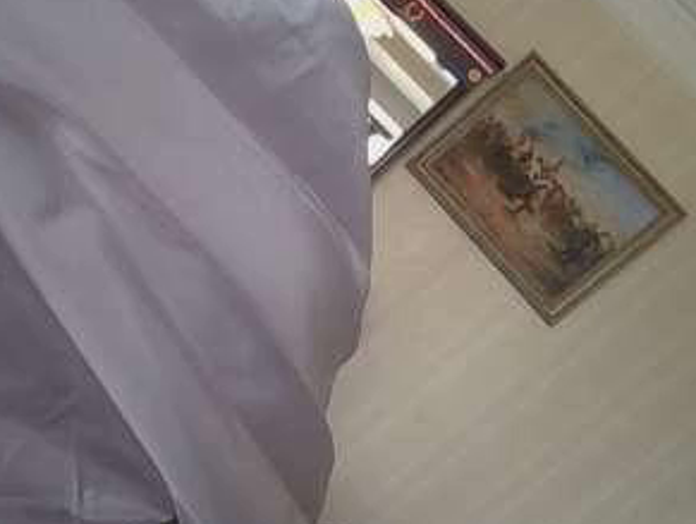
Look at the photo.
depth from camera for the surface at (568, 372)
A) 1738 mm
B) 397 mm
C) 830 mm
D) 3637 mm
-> D
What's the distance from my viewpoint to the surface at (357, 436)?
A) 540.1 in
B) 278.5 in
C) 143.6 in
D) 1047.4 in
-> C
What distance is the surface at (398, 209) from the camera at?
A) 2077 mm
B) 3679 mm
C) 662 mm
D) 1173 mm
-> B
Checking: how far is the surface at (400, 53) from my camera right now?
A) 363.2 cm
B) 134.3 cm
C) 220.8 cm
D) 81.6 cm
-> A
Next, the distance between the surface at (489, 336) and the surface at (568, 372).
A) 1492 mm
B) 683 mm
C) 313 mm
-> C
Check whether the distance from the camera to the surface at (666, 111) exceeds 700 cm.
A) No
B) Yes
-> A
